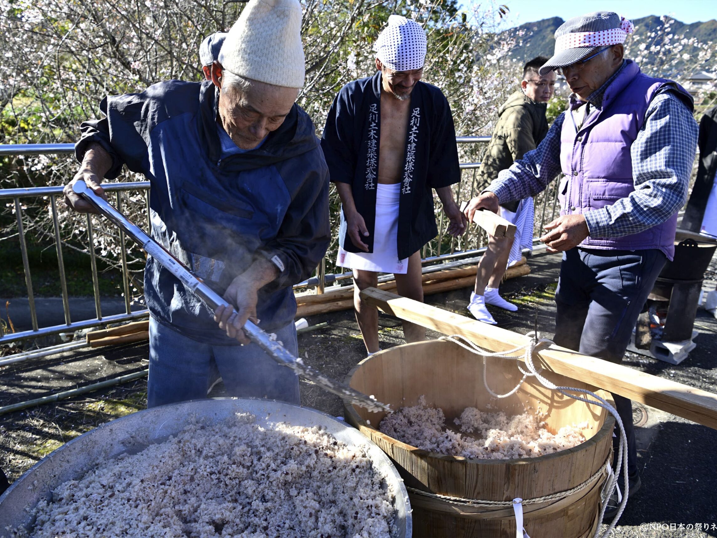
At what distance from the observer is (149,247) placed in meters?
1.84

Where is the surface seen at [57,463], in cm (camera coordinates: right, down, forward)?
(-90, 58, 154)

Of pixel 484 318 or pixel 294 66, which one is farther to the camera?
pixel 484 318

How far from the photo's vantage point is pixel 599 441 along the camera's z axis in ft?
5.42

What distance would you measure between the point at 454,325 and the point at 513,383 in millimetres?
479

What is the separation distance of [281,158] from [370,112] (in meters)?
1.76

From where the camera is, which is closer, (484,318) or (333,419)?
(333,419)

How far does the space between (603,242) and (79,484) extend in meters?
2.39

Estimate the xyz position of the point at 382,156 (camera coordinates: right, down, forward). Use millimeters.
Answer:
(169, -787, 3620)

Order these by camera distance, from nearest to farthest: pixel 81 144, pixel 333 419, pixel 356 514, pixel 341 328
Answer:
1. pixel 356 514
2. pixel 333 419
3. pixel 81 144
4. pixel 341 328

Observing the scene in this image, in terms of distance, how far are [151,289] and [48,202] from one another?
18.8 ft

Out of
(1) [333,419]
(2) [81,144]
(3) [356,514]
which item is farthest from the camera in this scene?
(2) [81,144]

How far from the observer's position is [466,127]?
7752 millimetres

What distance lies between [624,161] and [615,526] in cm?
175

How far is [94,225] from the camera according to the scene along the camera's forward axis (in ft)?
19.1

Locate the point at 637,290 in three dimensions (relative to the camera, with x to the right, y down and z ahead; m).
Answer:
(1.33, 0.10, 2.47)

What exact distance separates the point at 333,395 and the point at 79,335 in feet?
9.51

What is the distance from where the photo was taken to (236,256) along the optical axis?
2.00 meters

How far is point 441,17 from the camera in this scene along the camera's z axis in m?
7.55

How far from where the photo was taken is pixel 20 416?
3246 mm

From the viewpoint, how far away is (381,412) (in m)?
2.40

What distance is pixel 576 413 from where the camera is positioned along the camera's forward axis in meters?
2.31

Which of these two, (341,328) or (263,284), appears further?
(341,328)
